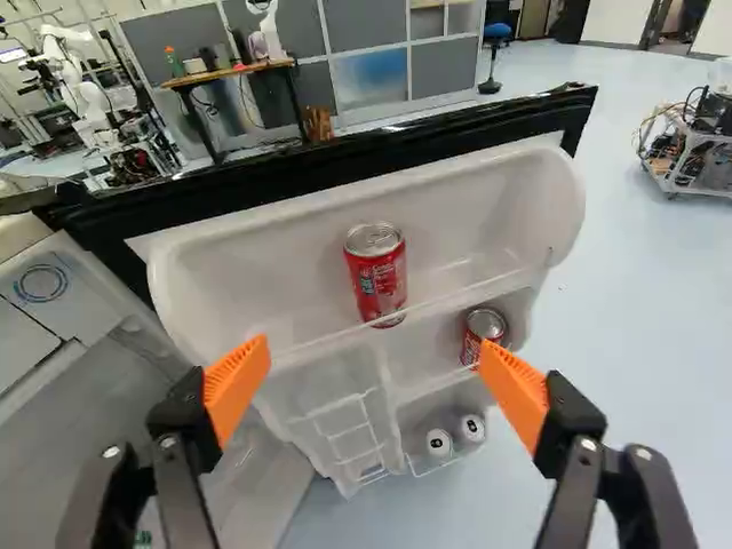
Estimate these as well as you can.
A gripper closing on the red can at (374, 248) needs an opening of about 5 cm.
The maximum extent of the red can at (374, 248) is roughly 9 cm.
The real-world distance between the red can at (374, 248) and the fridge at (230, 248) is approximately 12 cm.
